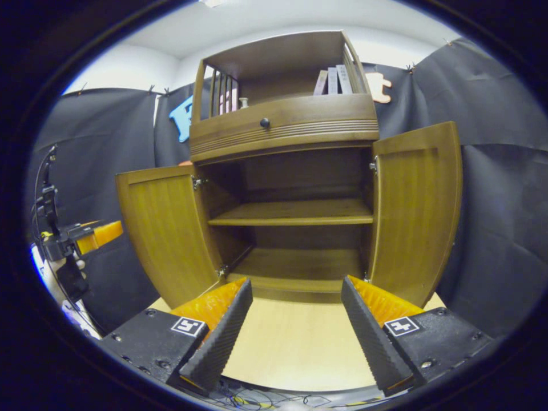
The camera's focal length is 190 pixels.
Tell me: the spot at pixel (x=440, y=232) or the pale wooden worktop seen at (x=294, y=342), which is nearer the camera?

the spot at pixel (x=440, y=232)

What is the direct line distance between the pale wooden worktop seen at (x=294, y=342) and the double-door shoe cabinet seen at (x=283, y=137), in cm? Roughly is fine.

67 centimeters

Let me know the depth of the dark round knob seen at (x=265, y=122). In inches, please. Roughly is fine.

17 inches

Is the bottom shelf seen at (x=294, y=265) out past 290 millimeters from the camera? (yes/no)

yes

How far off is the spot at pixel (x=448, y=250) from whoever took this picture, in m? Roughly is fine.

0.14 meters

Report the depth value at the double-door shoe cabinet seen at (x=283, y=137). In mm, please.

435 millimeters

